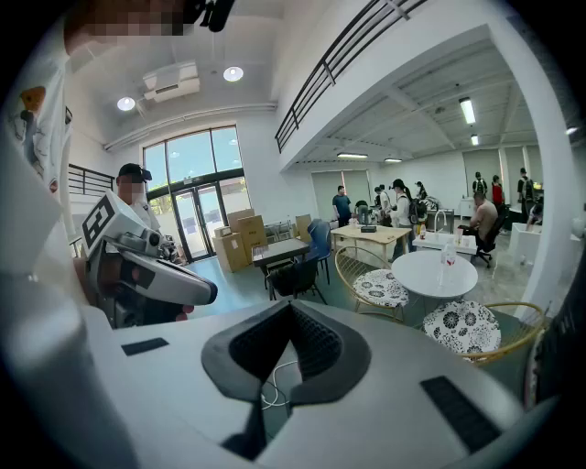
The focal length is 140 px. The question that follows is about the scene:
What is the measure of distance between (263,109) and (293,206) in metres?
3.812

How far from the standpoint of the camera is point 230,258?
313.4 cm

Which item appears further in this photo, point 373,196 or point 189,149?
point 373,196

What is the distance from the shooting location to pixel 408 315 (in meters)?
1.013

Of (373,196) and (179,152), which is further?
(373,196)

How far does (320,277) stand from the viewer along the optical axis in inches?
88.51

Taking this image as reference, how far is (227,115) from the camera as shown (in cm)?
375.4

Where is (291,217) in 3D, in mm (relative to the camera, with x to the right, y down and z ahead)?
(-43, -592, 5059)

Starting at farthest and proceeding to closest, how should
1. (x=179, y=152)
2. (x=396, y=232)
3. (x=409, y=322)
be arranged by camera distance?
(x=179, y=152) > (x=396, y=232) > (x=409, y=322)

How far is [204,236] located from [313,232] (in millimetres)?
4125

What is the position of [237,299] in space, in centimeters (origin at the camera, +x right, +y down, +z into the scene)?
(-93.5, 111.1, 213.6)

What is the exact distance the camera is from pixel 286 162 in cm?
405.3

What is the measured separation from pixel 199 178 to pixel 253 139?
2.314m

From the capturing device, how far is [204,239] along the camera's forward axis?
4425 millimetres

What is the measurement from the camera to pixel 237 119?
390.2 cm

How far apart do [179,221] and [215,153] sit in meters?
2.721

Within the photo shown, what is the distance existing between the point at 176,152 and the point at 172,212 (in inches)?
85.01

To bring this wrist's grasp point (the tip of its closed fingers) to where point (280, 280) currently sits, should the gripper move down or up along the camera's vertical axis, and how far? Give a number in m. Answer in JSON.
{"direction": "down", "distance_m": 0.388}

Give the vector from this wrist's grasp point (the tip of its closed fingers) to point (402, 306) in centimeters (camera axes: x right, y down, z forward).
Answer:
(66.0, 38.1, 53.6)

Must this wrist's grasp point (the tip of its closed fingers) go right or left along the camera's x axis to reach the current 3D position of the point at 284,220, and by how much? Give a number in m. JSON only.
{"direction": "left", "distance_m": 0.299}

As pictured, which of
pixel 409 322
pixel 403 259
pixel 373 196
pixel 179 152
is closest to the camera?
pixel 403 259

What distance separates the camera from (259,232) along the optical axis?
11.207 feet

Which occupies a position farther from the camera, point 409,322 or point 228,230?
point 228,230

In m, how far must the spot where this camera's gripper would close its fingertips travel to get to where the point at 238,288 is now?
2.777

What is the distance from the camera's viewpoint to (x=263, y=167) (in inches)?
177.43

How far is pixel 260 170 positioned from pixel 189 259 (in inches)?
159.68

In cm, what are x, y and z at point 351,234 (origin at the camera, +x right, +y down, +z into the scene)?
(109.7, 0.7, 249.2)
